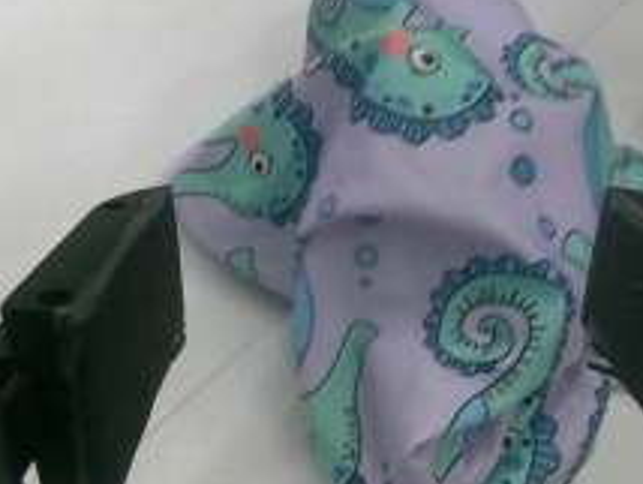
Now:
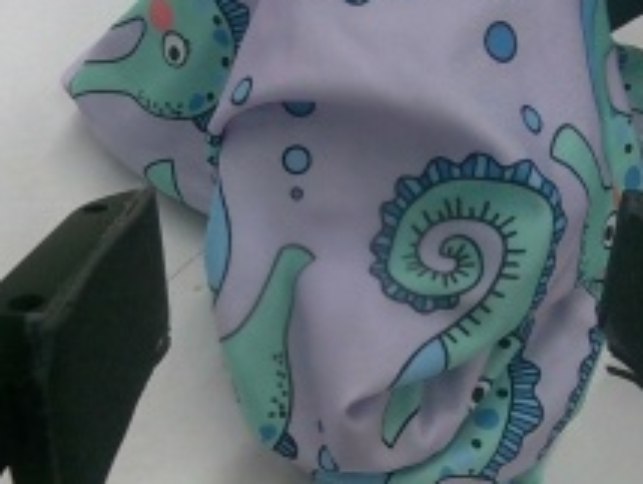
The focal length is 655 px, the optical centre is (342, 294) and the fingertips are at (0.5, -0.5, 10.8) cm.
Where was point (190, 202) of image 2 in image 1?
[265, 283]
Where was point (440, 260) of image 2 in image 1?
[479, 335]
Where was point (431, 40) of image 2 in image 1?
[471, 171]
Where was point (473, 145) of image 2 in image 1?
[504, 249]
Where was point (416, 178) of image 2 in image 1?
[459, 272]
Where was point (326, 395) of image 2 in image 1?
[393, 439]
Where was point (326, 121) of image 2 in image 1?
[389, 229]
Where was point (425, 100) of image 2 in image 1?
[467, 216]
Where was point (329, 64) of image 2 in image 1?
[394, 189]
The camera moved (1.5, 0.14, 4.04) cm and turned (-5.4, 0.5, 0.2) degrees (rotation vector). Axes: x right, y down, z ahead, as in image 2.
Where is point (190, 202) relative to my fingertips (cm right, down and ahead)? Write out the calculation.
In image 1: (265, 283)
Lens distortion: small
Without the rotation = (265, 283) rotated by (5.4, -0.5, -0.2) degrees = (259, 221)
Parallax in x = 259 - 190 = 69 px
Pixels from centre = 259 - 342 = -83 px
Depth = (focal length * move right - pixels from centre * move ahead) / parallax = (655 * 1.5 - (-83) * 4.04) / 69 = (982.5 - (-335.32)) / 69 = 1317.82 / 69 = 19.1 cm
Right of the camera = (x - centre x) * depth / focal length = (190 - 342) * 19.1 / 655 = -4.4 cm
Down from the camera = (y - centre y) * depth / focal length = (202 - 294) * 19.1 / 655 = -2.7 cm
Offset = (right, down, depth) - fingertips = (-4.4, -2.7, 19.1) - (0.5, -0.5, 10.8) = (-4.9, -2.2, 8.3) cm
If I closed now, would that point be between the fingertips? no
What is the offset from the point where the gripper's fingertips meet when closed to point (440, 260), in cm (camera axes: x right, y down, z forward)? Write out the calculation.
In image 1: (479, 335)
Lens distortion: small
Without the rotation = (479, 335) rotated by (5.4, -0.5, -0.2) degrees = (473, 273)
Parallax in x = 473 - 440 = 33 px
Pixels from centre = 473 - 342 = 131 px
Depth = (focal length * move right - pixels from centre * move ahead) / parallax = (655 * 1.5 - 131 * 4.04) / 33 = (982.5 - 529.24) / 33 = 453.26 / 33 = 13.7 cm
Right of the camera = (x - centre x) * depth / focal length = (440 - 342) * 13.7 / 655 = 2.0 cm
Down from the camera = (y - centre y) * depth / focal length = (260 - 294) * 13.7 / 655 = -0.7 cm
Offset = (right, down, depth) - fingertips = (2.0, -0.7, 13.7) - (0.5, -0.5, 10.8) = (1.5, -0.2, 2.9) cm
If I closed now, would that point be between the fingertips? no
